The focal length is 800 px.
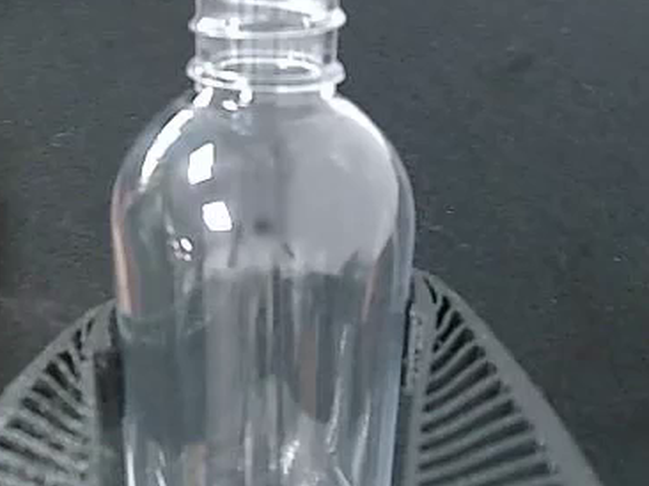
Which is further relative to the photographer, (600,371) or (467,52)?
(467,52)

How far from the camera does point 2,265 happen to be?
11.82 inches

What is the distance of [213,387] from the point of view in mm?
132

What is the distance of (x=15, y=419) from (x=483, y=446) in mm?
68

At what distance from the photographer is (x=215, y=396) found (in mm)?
133

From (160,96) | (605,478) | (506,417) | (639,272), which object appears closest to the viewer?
(506,417)

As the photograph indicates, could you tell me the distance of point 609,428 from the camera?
25.0cm

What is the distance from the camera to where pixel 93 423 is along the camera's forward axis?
0.122 meters

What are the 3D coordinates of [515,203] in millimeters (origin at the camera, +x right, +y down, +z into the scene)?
(71, -15, 302)

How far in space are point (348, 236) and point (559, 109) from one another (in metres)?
0.226

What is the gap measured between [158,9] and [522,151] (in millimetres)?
189

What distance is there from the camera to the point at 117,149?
0.332 meters

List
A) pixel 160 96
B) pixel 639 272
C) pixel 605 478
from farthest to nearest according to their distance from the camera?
pixel 160 96 → pixel 639 272 → pixel 605 478

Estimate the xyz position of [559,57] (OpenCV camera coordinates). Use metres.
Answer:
(0.101, -0.080, 0.348)

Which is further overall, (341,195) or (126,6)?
(126,6)

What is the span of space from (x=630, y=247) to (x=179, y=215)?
208 millimetres

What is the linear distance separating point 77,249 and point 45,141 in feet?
0.207

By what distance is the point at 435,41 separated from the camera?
0.359m

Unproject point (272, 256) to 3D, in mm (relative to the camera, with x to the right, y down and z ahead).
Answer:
(-8, 2, 126)

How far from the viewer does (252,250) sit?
4.95 inches

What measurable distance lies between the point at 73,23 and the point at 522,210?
0.760 feet

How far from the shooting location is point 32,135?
34.0 cm
